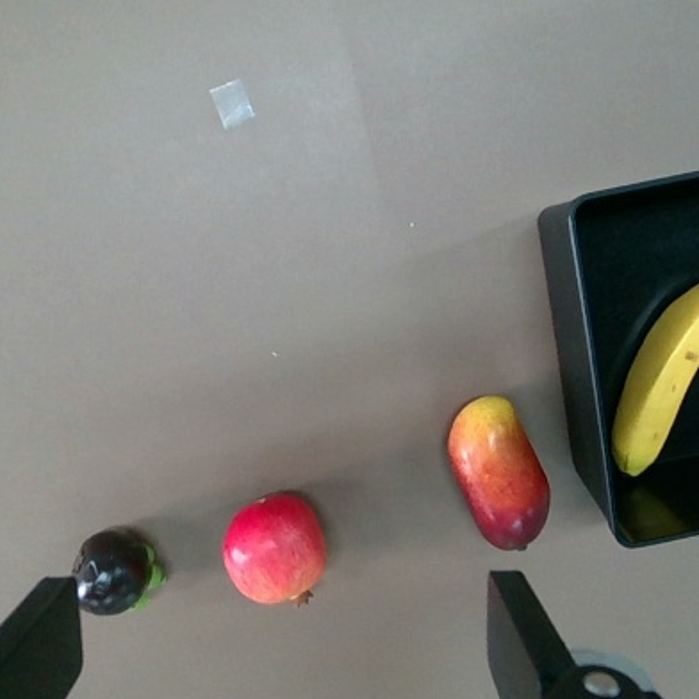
Ignore everything else; how wide is the crowned round red fruit at x=273, y=542?
About 76 mm

For this image, determine the depth of the crowned round red fruit at x=273, y=542.
About 500 mm

